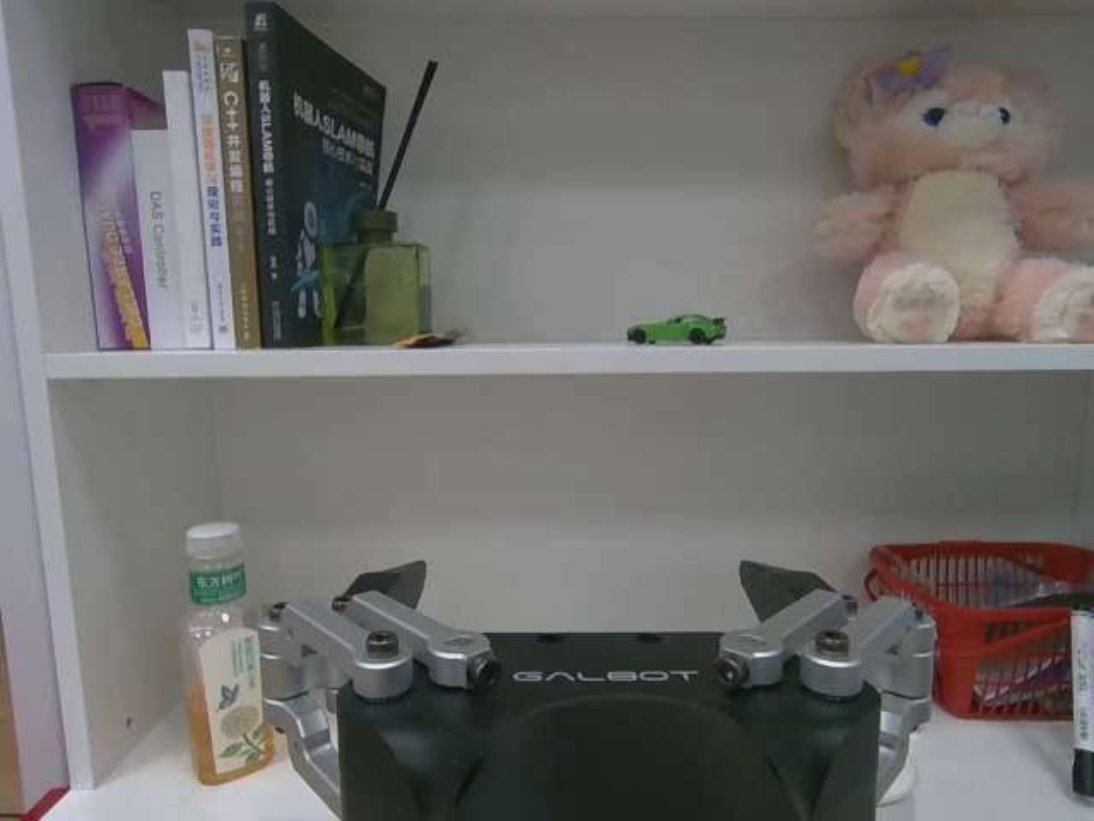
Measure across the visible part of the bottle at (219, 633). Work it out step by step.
Real size ≈ 20.6 cm
Endpoints: (208, 523), (235, 777)
Apparent size = √((235 − 208)² + (777 − 523)²) = 255 px
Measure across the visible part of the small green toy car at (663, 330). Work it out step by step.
Real size ≈ 8.0 cm
Endpoints: (628, 330), (725, 330)
Apparent size = 725 − 628 = 97 px
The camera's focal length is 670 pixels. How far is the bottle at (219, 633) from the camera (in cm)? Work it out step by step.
Depth = focal length × real size / apparent size = 670 × 20.6 / 255 = 54.1 cm
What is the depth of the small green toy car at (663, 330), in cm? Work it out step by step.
Depth = focal length × real size / apparent size = 670 × 8.0 / 97 = 55.3 cm
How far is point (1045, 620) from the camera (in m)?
0.571
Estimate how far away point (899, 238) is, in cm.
59.5
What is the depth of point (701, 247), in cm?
70.7
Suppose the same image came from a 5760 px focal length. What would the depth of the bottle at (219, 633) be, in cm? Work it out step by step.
Depth = focal length × real size / apparent size = 5760 × 20.6 / 255 = 465.3 cm
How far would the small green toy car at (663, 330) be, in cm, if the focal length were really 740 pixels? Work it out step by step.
Depth = focal length × real size / apparent size = 740 × 8.0 / 97 = 61.0 cm
